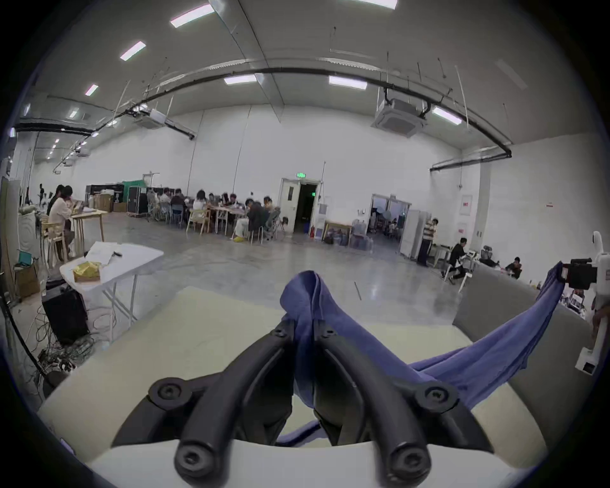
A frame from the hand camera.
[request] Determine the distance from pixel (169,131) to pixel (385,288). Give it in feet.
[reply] A straight line from pixel (169,131) to pixel (385,288) would be 36.9 feet long.
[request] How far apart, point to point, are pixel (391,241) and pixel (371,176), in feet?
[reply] Measured point to point, pixel (391,241) and pixel (371,176) are 9.9 feet apart.
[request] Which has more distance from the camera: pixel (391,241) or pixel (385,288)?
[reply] Between pixel (385,288) and pixel (391,241), the more distant from the lens is pixel (391,241).
